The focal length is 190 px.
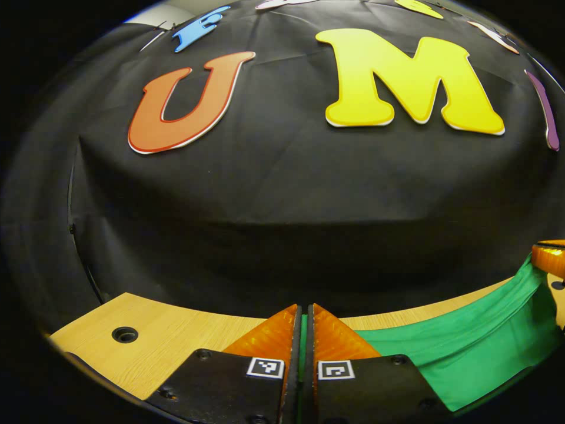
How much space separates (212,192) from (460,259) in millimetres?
468

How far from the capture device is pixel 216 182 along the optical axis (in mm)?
291

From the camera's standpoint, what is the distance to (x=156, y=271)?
35.0cm

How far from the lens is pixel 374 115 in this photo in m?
0.229

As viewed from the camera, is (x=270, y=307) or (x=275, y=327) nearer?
(x=275, y=327)

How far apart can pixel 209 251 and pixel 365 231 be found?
270mm

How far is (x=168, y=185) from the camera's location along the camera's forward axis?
30.2cm

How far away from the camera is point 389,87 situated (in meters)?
0.209

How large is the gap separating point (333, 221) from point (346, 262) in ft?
0.272

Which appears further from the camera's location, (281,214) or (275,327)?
(281,214)

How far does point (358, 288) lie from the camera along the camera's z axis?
0.935ft

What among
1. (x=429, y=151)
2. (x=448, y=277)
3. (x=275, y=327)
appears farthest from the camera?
(x=448, y=277)

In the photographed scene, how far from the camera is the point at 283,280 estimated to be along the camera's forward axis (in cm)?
30.7

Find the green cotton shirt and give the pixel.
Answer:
(465, 353)

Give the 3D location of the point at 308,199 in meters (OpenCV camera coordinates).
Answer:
(0.036, -0.021, 0.267)

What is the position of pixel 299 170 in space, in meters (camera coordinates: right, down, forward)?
(0.024, -0.068, 0.266)

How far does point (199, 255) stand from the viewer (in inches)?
12.85

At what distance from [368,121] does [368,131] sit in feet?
0.066

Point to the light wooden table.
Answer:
(170, 341)
